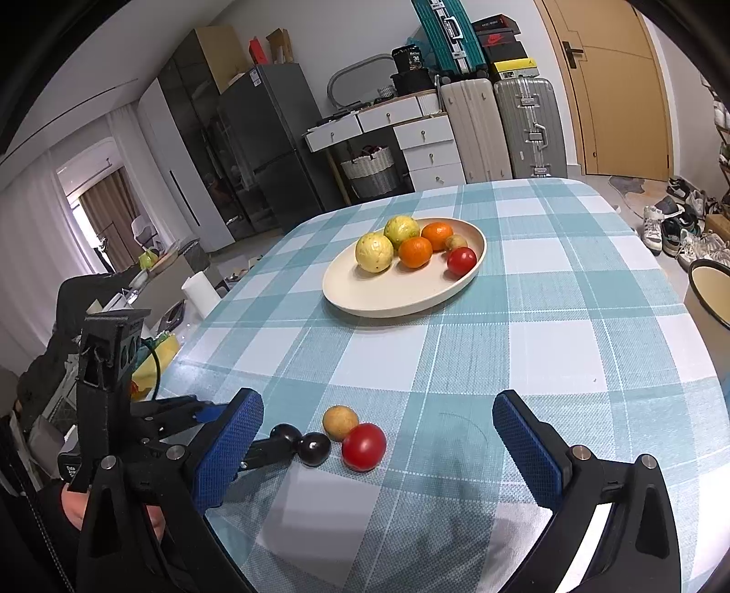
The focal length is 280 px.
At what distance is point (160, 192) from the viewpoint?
88.95 inches

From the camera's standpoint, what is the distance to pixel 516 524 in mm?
109

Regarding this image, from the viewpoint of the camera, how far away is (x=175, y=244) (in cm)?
142.4

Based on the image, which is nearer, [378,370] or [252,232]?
[378,370]

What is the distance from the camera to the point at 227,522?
153 millimetres

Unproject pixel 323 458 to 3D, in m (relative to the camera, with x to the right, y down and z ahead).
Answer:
(-0.038, 0.098, 0.173)

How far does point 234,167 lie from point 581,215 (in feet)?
8.51

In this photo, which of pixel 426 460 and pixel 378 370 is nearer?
pixel 426 460

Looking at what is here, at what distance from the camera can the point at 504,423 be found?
0.10 m

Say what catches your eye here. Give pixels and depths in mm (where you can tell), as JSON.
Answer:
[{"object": "red tomato", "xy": [364, 446], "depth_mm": 157}, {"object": "cream plate", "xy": [365, 296], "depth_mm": 316}, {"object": "dark plum", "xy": [285, 434], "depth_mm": 185}, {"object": "cream pot", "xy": [712, 291]}, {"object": "tan round fruit", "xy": [340, 422], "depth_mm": 180}]

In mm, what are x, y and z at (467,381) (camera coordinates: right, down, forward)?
(66, 48, 196)

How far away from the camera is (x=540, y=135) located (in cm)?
108.0

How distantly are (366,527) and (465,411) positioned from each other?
10.2cm

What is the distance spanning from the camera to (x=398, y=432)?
18.4cm

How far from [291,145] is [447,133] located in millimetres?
1050

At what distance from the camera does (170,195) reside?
2386 mm

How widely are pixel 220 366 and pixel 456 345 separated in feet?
0.95

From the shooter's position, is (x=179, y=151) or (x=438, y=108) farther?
(x=179, y=151)
